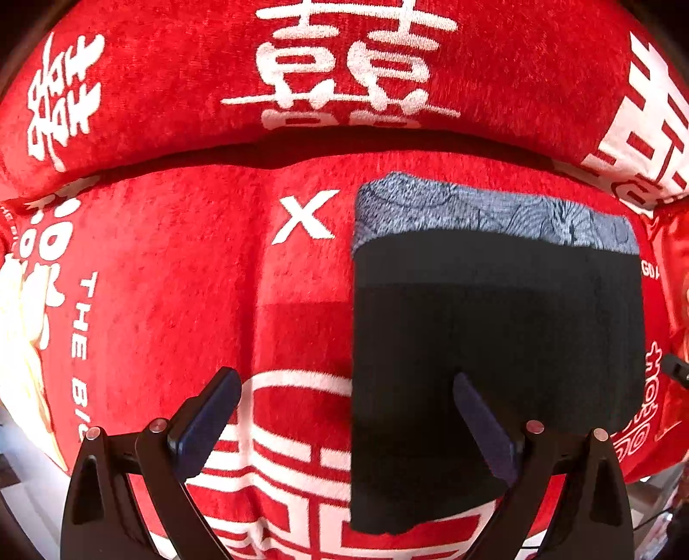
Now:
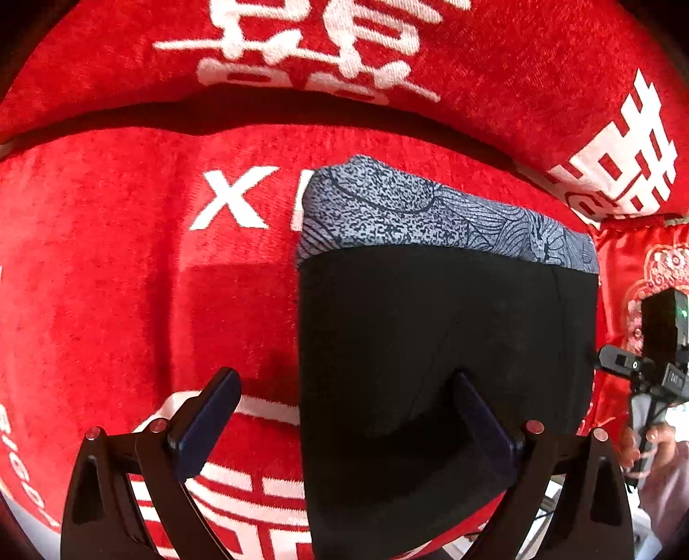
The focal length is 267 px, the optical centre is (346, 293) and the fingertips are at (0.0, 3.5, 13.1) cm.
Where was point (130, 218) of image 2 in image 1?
[219, 235]
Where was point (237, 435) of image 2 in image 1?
[303, 408]
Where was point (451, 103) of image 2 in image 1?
[471, 116]
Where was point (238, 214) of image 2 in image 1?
[310, 229]
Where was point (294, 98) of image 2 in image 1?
[346, 133]
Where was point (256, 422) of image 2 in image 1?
[321, 396]
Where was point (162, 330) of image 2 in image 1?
[248, 321]
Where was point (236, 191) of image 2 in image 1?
[307, 211]
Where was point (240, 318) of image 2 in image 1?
[312, 309]
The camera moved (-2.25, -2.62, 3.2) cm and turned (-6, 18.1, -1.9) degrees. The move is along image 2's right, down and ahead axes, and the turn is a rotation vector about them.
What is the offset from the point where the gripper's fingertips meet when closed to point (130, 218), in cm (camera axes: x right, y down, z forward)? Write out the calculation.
Match in image 1: (219, 235)
Lens distortion: too large to triangulate
Depth ≈ 14.2 cm
Right of the camera ≈ -15.9 cm
Down from the camera ≈ -5.5 cm
Offset = (right, down, depth) - fingertips = (-15.9, -5.5, 14.2) - (0.0, 3.5, 13.1) = (-15.9, -9.0, 1.1) cm
If I closed now, would that point be between the fingertips? no
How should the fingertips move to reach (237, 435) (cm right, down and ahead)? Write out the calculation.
Match in image 1: (303, 408)
Lens distortion: too large to triangulate
Depth ≈ 14.6 cm
Right of the camera ≈ -7.2 cm
Down from the camera ≈ 9.3 cm
Offset = (right, down, depth) - fingertips = (-7.2, 9.3, 14.6) - (0.0, 3.5, 13.1) = (-7.2, 5.8, 1.5) cm
If I closed now, would that point be between the fingertips? no
